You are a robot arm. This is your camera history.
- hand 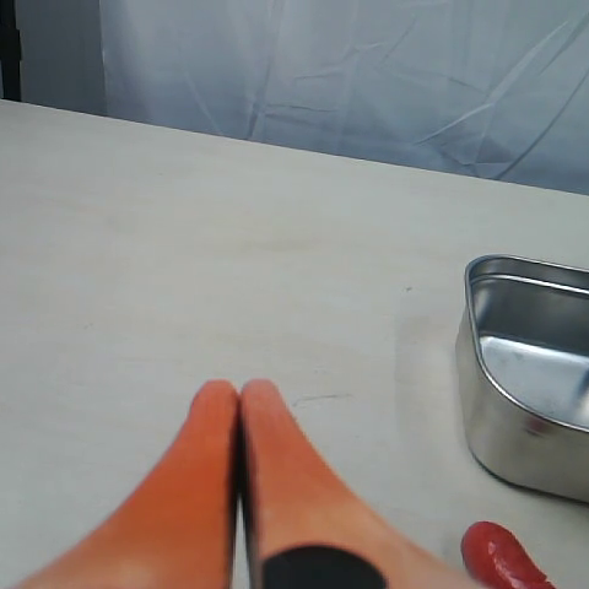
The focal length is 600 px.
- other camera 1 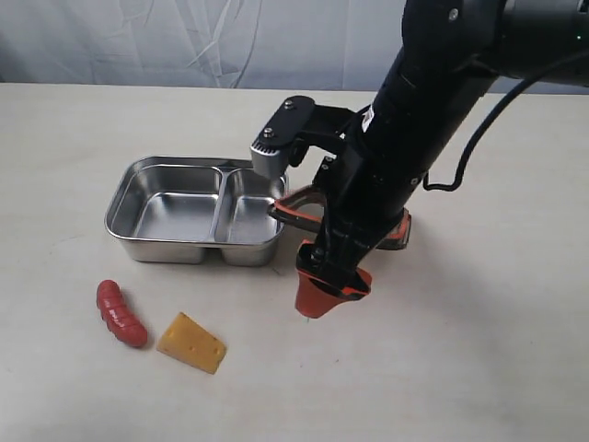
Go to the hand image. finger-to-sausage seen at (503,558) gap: 209 mm
